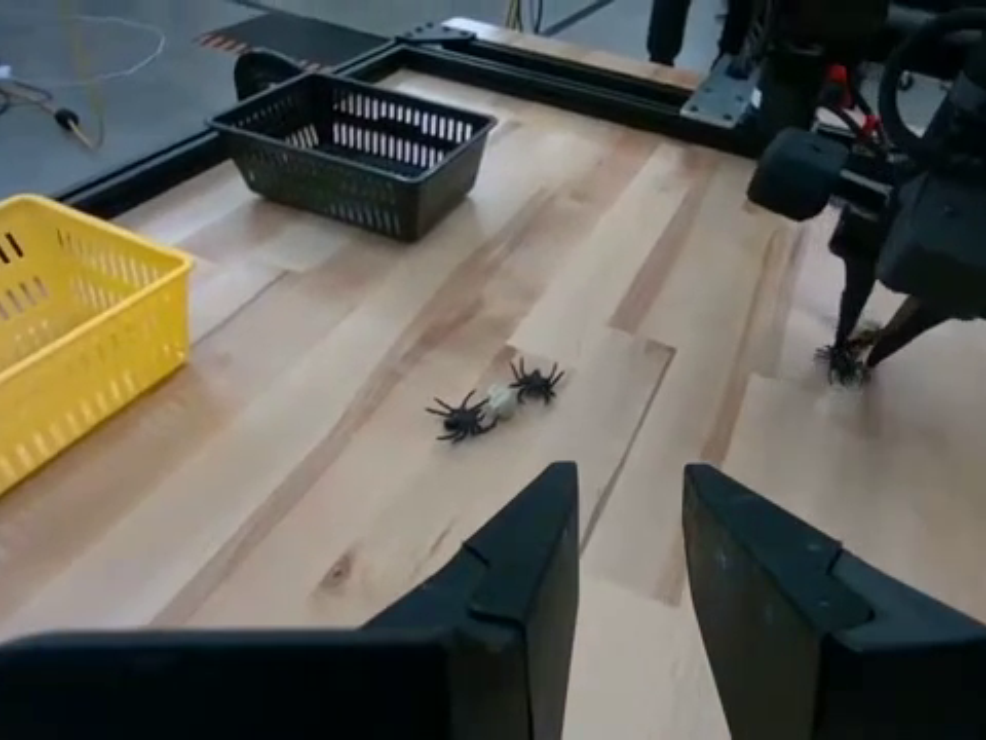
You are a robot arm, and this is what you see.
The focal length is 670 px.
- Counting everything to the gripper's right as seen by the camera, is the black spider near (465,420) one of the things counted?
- No.
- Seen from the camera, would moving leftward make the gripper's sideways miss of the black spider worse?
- No.
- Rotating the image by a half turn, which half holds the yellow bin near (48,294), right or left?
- Right.
